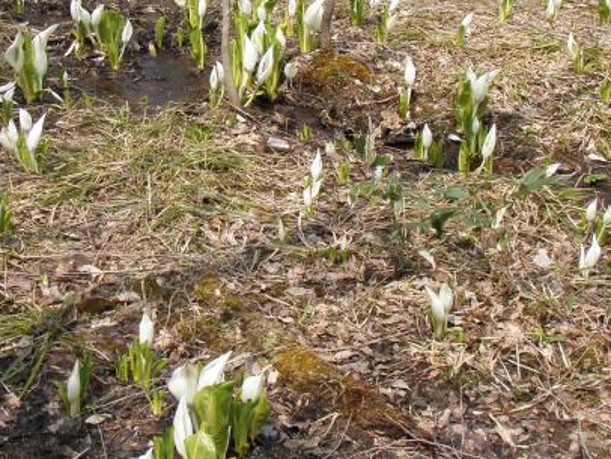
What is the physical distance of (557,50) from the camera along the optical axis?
4.69 metres

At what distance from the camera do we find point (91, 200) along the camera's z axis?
11.1ft

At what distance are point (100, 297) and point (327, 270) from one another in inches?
26.6

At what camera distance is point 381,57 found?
454cm

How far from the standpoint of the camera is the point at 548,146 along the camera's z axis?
396cm

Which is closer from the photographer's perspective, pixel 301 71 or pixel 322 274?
pixel 322 274

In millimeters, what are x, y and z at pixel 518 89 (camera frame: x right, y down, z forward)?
(893, -588, 4350)

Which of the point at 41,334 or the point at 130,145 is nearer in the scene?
the point at 41,334

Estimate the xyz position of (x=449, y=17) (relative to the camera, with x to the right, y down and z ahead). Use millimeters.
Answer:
(704, -1040, 5057)

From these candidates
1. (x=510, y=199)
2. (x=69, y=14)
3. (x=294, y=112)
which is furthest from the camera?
(x=69, y=14)

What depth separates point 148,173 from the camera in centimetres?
349

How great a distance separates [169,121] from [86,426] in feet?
5.15

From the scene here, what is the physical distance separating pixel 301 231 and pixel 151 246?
477 millimetres

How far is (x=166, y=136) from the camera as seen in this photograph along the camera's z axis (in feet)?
12.2

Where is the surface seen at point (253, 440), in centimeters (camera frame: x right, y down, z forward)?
(-12, 50, 249)

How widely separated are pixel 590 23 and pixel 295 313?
9.44ft

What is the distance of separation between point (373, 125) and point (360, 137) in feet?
0.77

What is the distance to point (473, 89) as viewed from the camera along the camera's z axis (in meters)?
3.64

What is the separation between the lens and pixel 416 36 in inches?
188

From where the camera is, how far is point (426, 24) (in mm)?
4939

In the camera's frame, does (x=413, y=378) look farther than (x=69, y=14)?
No

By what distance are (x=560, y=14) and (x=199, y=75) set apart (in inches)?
76.7

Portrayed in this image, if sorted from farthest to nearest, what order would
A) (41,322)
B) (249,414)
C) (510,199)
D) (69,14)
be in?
(69,14), (510,199), (41,322), (249,414)
